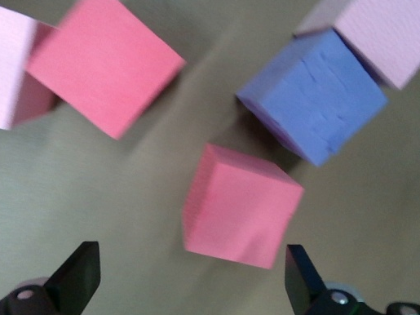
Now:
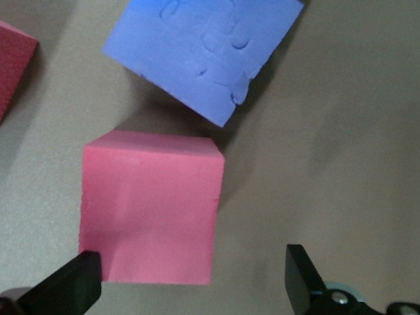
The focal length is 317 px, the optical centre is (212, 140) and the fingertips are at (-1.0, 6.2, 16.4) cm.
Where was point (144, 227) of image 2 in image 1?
[239, 223]
